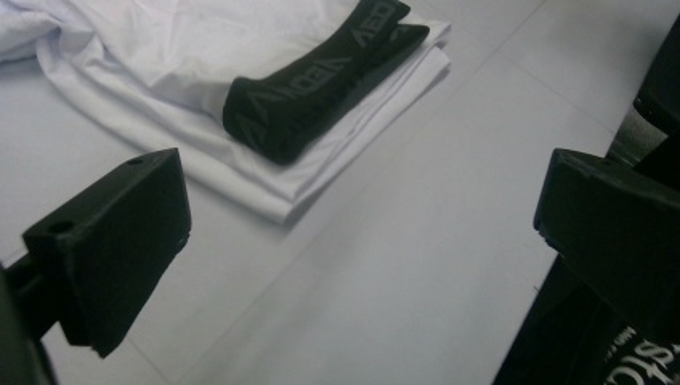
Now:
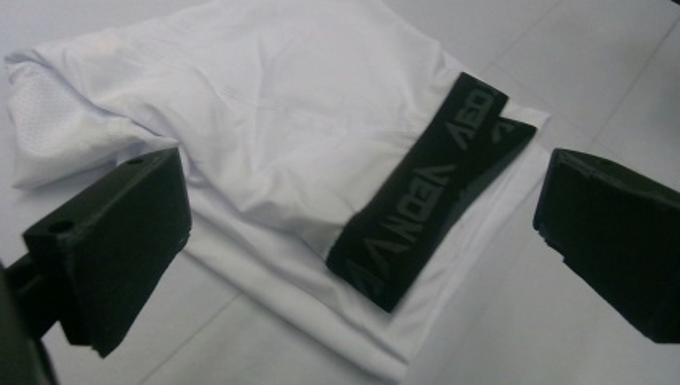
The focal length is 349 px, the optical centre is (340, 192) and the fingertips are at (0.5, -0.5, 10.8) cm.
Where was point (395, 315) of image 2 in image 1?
[287, 169]
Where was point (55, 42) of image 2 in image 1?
out of view
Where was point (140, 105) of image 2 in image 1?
[57, 1]
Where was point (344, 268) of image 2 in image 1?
[235, 124]
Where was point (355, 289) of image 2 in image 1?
[249, 147]
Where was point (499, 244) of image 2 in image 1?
[396, 128]
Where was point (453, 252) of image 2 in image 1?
[349, 128]
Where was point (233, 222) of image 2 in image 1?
[145, 99]
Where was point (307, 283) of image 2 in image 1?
[207, 144]
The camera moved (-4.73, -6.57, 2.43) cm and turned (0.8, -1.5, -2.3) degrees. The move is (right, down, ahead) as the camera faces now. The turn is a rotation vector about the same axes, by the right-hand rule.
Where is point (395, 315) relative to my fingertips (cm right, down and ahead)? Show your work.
Same point in image 1: (287, 169)
Lens distortion: small
With the camera's turn undone = (287, 169) rotated by (-0.8, 1.5, 2.3) degrees = (297, 172)
Disparity in y = 172 - 315 = -143 px
Pixels from centre = 172 - 192 = -20 px
Depth = (focal length * move down - pixels from centre * move ahead) / disparity = (349 * (-6.57) - (-20) * 2.43) / (-143) = (-2292.93 - (-48.6)) / (-143) = -2244.33 / (-143) = 15.7 cm
Right of the camera = (x - centre x) * depth / focal length = (395 - 340) * 15.7 / 349 = 2.5 cm
Down from the camera = (y - centre y) * depth / focal length = (315 - 192) * 15.7 / 349 = 5.5 cm
Offset = (right, down, depth) - fingertips = (2.5, 5.5, 15.7) - (0.5, -0.5, 10.8) = (2.0, 6.0, 4.9) cm
Would closing now pinch that exact spot? no
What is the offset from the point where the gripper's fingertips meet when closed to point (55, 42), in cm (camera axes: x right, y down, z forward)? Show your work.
Same point in image 1: out of view, so can't triangulate
Depth ~ 18.0 cm
Right of the camera = (x - centre x) * depth / focal length = (55 - 340) * 18.0 / 349 = -14.7 cm
Down from the camera = (y - centre y) * depth / focal length = (42 - 192) * 18.0 / 349 = -7.7 cm
Offset = (right, down, depth) - fingertips = (-14.7, -7.7, 18.0) - (0.5, -0.5, 10.8) = (-15.2, -7.2, 7.2) cm
Would closing now pinch that exact spot? no
